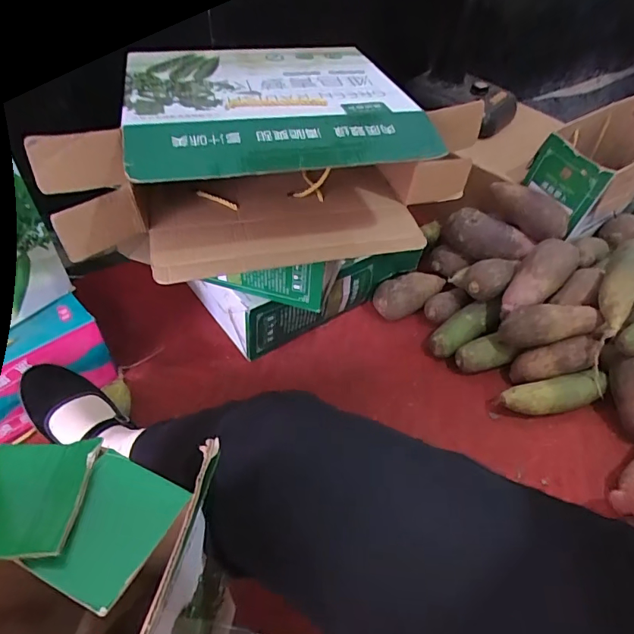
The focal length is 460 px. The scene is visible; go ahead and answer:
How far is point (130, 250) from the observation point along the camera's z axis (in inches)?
29.58

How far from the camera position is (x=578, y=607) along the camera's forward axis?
251 mm

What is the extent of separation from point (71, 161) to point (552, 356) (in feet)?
2.402

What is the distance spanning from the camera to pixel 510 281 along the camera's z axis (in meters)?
0.817

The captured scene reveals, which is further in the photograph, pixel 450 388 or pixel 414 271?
pixel 414 271

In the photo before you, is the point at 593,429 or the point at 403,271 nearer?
the point at 593,429

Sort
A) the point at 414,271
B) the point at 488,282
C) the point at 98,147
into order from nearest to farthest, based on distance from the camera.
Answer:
the point at 98,147, the point at 488,282, the point at 414,271

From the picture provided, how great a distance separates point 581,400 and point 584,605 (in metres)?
0.562

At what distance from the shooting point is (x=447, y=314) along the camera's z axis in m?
0.851

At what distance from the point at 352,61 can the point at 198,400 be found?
57.9 centimetres

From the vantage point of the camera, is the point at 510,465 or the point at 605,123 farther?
the point at 605,123

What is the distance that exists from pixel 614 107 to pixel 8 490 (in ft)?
3.879

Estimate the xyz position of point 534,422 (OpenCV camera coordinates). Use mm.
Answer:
(350, 170, 743)

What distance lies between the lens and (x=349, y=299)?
85.9 cm

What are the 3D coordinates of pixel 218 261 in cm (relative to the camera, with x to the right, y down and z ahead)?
(-11.8, -6.6, 55.0)

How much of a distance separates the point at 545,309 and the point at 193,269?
0.561m

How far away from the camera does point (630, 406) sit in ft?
2.313

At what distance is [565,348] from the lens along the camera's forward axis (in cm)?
74.5

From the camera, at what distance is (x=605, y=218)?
94.7 cm

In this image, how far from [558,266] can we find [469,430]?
1.076 ft

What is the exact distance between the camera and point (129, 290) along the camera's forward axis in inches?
35.46

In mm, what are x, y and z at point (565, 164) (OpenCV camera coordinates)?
(436, -269, 811)

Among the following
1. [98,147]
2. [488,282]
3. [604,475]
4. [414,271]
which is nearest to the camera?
[98,147]
